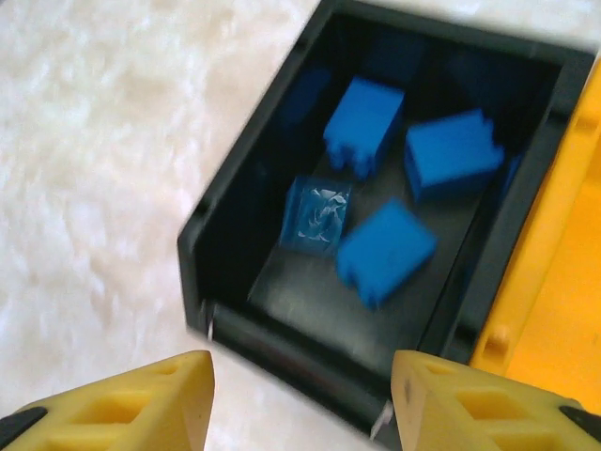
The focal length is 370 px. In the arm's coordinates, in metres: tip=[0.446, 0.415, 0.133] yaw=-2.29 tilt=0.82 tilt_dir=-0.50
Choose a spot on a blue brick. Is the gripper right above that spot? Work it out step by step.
Blue brick: pixel (391, 244)
Going straight down, the gripper lands at: (340, 365)
Offset right in the picture: about 0.026 m
Offset up in the picture: about 0.056 m
Picture right, in the arm's axes = (cos(yaw), sin(yaw)) = (cos(-2.29), sin(-2.29)) = (-0.659, -0.752)
Picture up, in the arm's axes = (-sin(yaw), cos(yaw)) = (0.752, -0.659)
Move = offset right * picture right + offset up * picture up = 0.026 * (-0.659, -0.752) + 0.056 * (0.752, -0.659) = (0.025, -0.056) m
Goal = tip + move = (0.446, 0.415) + (0.025, -0.056) = (0.471, 0.359) m
Length of the move = sqrt(0.025^2 + (-0.056)^2) = 0.061 m
Lined up (within 0.02 m)? 0.061 >= 0.02, so no
